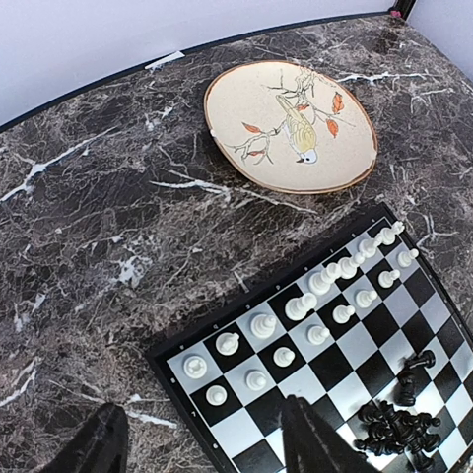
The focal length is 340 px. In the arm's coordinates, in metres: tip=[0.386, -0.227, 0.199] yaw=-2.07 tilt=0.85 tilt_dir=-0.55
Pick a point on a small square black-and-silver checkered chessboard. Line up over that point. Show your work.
Small square black-and-silver checkered chessboard: pixel (349, 371)
Going straight down, the gripper lands at: (192, 396)
Offset right in the image ≈ 0.133 m
Offset up in the image ≈ 0.010 m
Image right, in the arm's axes = (cos(yaw), sin(yaw)) = (cos(-2.07), sin(-2.07)) = (-0.479, -0.878)
Image up, in the arm's axes = (-sin(yaw), cos(yaw)) = (0.878, -0.479)
Move = offset right × image right + offset up × image up = 0.133 × (-0.479, -0.878) + 0.010 × (0.878, -0.479) = (-0.055, -0.122) m
Goal = tip + move = (0.386, -0.227) + (-0.055, -0.122) = (0.331, -0.349) m
Length of the move = √((-0.055)² + (-0.122)²) = 0.134 m
Lined up already (within 0.02 m)? 0.134 ≥ 0.02, so no
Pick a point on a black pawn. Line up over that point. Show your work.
Black pawn: pixel (426, 360)
Going straight down, the gripper lands at: (192, 396)
Offset right in the image ≈ 0.210 m
Offset up in the image ≈ 0.008 m
Image right, in the arm's axes = (cos(yaw), sin(yaw)) = (cos(-2.07), sin(-2.07)) = (-0.479, -0.878)
Image up, in the arm's axes = (-sin(yaw), cos(yaw)) = (0.878, -0.479)
Move = offset right × image right + offset up × image up = 0.210 × (-0.479, -0.878) + 0.008 × (0.878, -0.479) = (-0.094, -0.188) m
Goal = tip + move = (0.386, -0.227) + (-0.094, -0.188) = (0.292, -0.415) m
Length of the move = √((-0.094)² + (-0.188)²) = 0.210 m
Lined up already (within 0.02 m)? 0.210 ≥ 0.02, so no
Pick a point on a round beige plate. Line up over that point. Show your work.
Round beige plate: pixel (286, 123)
Going straight down, the gripper lands at: (192, 396)
Offset right in the image ≈ 0.108 m
Offset up in the image ≈ 0.276 m
Image right, in the arm's axes = (cos(yaw), sin(yaw)) = (cos(-2.07), sin(-2.07)) = (-0.479, -0.878)
Image up, in the arm's axes = (-sin(yaw), cos(yaw)) = (0.878, -0.479)
Move = offset right × image right + offset up × image up = 0.108 × (-0.479, -0.878) + 0.276 × (0.878, -0.479) = (0.191, -0.227) m
Goal = tip + move = (0.386, -0.227) + (0.191, -0.227) = (0.577, -0.454) m
Length of the move = √(0.191² + (-0.227)²) = 0.297 m
Lined up already (within 0.02 m)? 0.297 ≥ 0.02, so no
